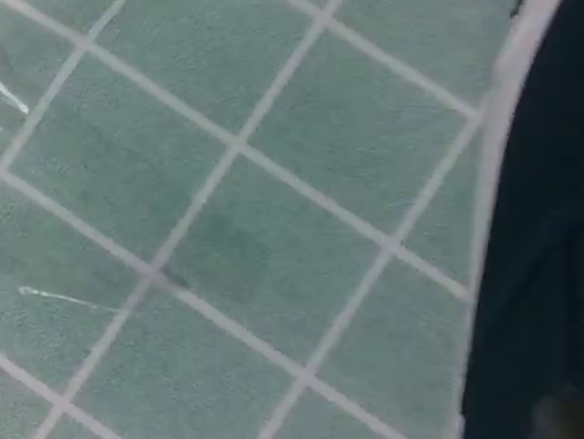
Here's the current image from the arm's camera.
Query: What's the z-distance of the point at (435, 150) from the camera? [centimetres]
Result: 30.1 centimetres
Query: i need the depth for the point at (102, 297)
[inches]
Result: 11.8 inches
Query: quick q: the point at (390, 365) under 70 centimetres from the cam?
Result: yes
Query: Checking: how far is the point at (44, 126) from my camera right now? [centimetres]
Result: 30.3 centimetres
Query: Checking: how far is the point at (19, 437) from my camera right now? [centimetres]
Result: 29.6 centimetres
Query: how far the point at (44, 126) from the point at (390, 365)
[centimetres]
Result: 11.0 centimetres
